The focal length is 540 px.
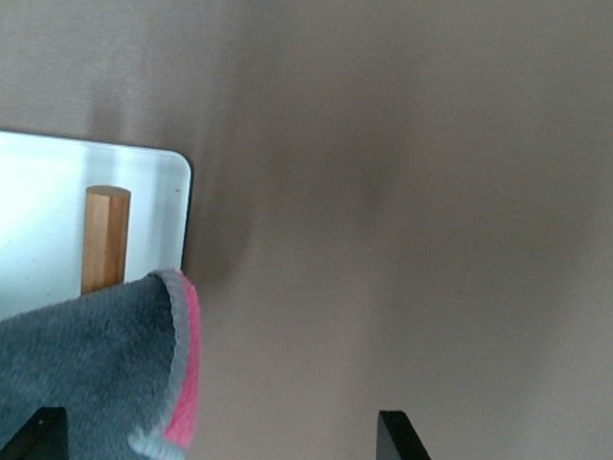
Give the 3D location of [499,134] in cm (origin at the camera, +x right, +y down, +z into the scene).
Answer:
(10.6, -5.3, 30.8)

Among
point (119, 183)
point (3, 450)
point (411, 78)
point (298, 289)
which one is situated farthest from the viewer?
point (298, 289)

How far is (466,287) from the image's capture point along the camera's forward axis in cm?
33.2

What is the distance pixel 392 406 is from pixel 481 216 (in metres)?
0.130

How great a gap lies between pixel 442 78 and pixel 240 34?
0.359 ft

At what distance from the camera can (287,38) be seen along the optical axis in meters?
0.267

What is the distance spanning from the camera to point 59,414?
0.141 m

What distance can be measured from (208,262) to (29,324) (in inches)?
5.50

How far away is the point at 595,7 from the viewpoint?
298 millimetres

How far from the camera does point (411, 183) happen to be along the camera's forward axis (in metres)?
0.304

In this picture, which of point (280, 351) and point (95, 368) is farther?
point (280, 351)

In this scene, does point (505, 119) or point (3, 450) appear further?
point (505, 119)

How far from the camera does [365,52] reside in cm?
27.8

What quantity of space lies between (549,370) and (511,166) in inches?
5.56

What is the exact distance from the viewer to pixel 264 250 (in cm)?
29.7

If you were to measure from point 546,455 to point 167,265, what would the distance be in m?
0.291

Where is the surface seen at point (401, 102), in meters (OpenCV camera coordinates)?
(0.050, -0.068, 0.290)

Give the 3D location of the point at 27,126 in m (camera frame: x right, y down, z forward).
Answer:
(-0.137, -0.051, 0.251)

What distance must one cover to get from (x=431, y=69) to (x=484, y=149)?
5.6 cm

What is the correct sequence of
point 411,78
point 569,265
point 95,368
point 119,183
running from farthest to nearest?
point 569,265 > point 411,78 > point 119,183 > point 95,368

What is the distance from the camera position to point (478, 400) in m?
0.359

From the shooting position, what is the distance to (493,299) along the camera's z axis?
1.111ft

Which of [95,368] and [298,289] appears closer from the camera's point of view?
[95,368]
